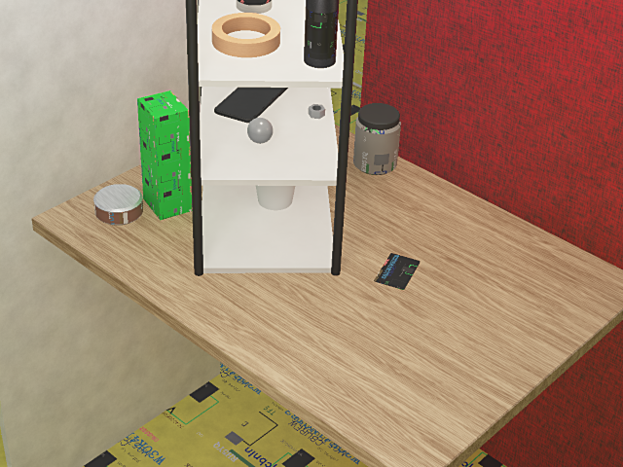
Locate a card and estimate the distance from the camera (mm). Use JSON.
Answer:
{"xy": [397, 271], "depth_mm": 1928}

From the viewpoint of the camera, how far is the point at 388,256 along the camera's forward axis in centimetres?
196.1

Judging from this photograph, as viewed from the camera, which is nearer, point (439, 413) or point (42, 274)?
point (439, 413)

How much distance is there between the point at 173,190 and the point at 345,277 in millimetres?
343

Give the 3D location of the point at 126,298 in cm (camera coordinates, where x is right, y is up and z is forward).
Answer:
(-42.6, -14.9, 263.4)

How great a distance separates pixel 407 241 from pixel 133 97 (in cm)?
71.4

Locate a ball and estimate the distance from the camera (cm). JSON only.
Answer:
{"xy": [260, 130], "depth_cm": 185.8}

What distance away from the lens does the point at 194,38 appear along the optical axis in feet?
5.387

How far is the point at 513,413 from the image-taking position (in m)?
1.697

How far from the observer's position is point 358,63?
4494 millimetres

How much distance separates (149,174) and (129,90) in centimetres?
40.8

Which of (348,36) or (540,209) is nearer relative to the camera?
(348,36)

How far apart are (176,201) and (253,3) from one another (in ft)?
1.251

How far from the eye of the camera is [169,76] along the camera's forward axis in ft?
7.946

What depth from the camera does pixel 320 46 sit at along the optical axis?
171.1cm

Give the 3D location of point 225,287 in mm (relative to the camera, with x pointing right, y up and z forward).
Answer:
(-141, -89, 1880)

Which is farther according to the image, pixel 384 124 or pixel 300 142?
pixel 384 124

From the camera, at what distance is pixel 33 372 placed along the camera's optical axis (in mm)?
2508

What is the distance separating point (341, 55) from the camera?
5.803 feet
